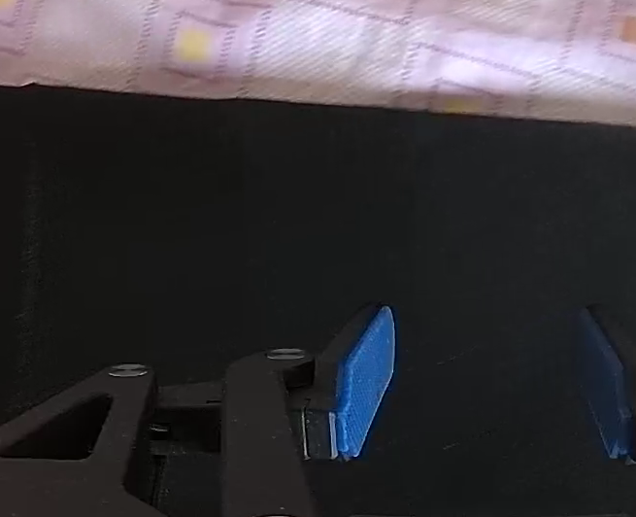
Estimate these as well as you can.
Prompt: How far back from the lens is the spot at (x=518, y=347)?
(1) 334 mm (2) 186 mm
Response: 2

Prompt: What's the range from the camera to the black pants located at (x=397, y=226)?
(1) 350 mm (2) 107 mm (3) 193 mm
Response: 3

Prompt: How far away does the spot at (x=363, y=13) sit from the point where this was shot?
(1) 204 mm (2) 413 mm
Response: 1

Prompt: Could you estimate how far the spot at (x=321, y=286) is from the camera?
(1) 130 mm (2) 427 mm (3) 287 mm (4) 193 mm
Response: 4

